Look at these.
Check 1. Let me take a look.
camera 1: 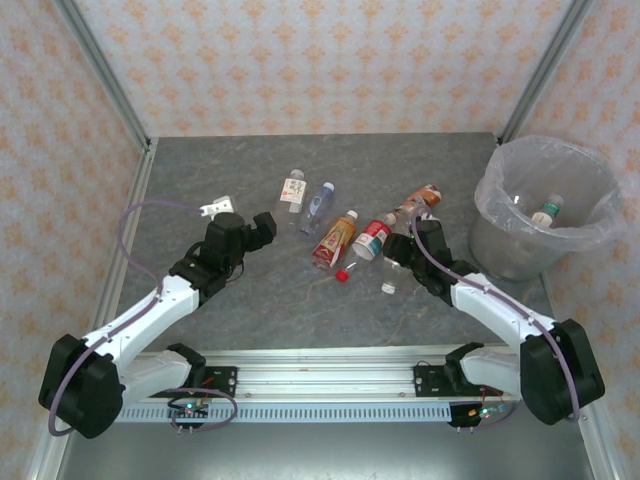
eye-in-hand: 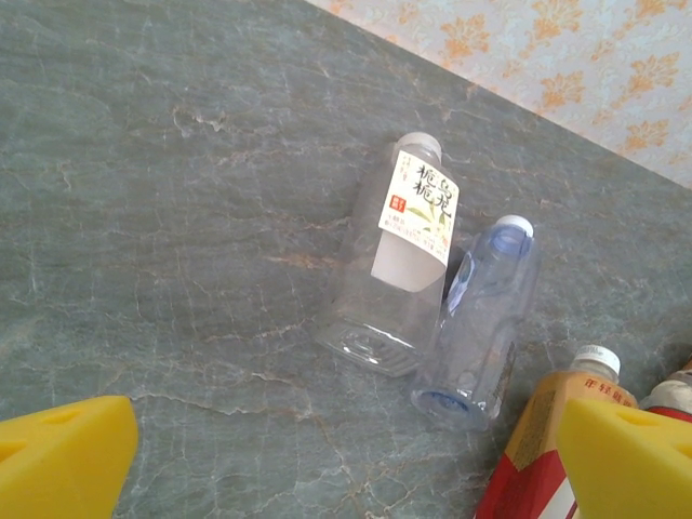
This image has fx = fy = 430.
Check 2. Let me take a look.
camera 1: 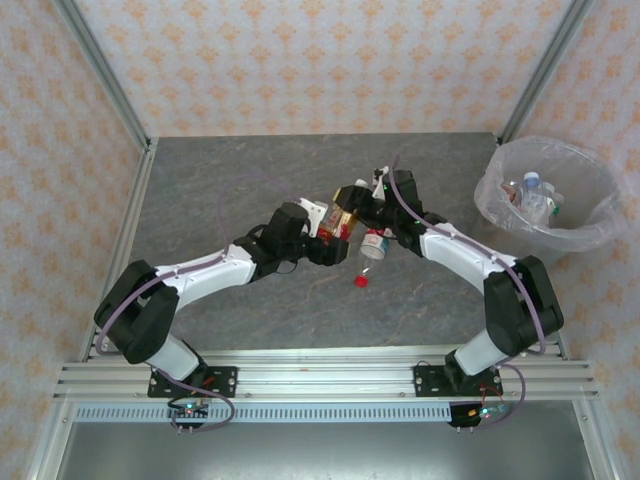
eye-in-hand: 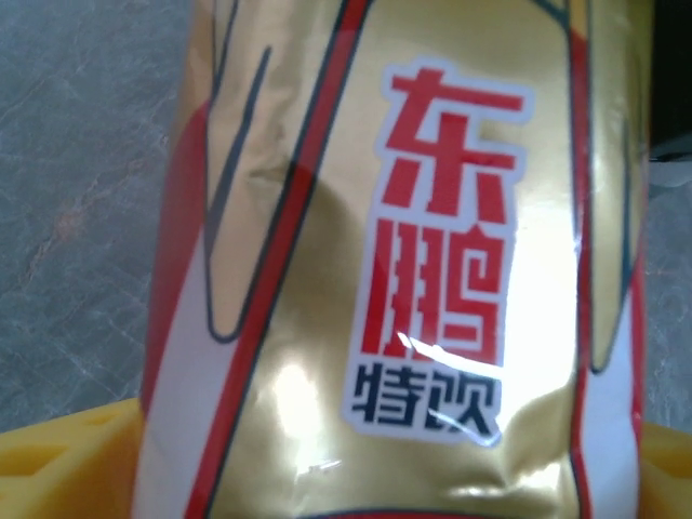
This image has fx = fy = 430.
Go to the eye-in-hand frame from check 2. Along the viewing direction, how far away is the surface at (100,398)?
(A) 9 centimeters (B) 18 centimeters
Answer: B
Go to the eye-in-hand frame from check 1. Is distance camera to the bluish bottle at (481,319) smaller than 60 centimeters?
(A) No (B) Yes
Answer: B
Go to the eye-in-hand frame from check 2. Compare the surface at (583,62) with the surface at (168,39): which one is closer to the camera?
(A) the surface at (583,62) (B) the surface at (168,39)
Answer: A
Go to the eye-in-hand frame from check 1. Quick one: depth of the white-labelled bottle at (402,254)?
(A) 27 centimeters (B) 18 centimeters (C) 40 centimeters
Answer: A
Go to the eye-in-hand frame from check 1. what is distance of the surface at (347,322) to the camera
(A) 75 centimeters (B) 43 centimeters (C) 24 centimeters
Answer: C
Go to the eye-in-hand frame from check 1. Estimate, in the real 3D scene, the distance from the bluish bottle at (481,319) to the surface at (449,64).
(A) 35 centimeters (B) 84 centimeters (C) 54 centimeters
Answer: A
